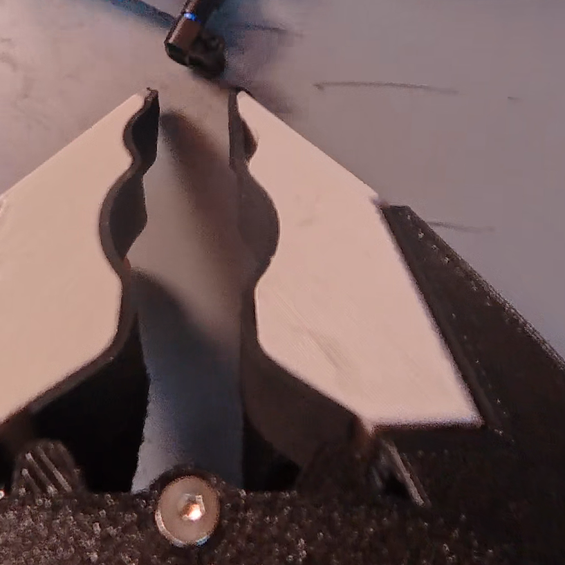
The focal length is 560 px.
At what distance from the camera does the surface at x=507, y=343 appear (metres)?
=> approximately 0.082 metres
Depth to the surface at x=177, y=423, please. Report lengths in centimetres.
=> approximately 14.9 centimetres
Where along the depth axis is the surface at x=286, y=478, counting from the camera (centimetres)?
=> approximately 15.0 centimetres
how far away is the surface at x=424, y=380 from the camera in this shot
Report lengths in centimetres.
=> approximately 7.6 centimetres
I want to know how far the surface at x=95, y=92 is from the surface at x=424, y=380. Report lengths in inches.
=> approximately 4.7 inches
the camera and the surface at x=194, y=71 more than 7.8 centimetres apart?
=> yep
